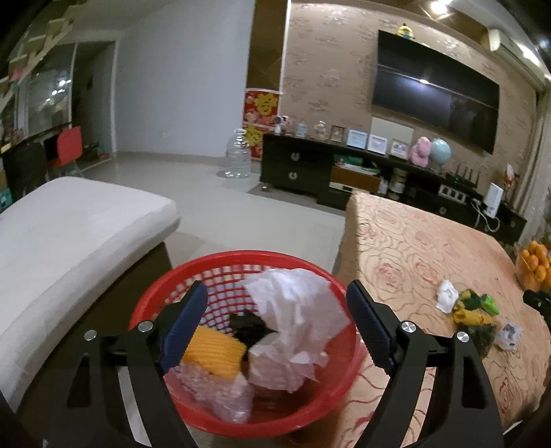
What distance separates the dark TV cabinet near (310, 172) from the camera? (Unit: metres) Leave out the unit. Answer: 1.425
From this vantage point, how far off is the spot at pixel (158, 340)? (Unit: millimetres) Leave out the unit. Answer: 64
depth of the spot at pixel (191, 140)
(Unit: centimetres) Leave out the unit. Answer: 210.3
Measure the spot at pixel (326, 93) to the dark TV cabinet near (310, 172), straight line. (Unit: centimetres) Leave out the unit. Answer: 75.9
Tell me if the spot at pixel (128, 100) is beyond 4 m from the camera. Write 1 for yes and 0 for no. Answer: 0
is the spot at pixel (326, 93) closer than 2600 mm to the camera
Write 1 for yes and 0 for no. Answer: 1
